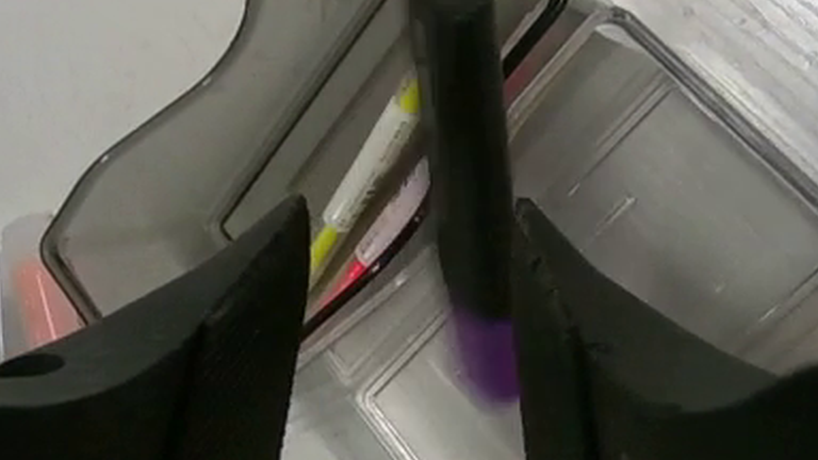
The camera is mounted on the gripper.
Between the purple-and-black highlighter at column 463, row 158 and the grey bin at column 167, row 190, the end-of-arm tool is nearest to the purple-and-black highlighter.
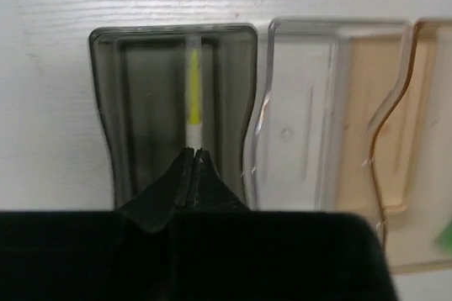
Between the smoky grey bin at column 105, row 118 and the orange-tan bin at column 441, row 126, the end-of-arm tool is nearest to the smoky grey bin.
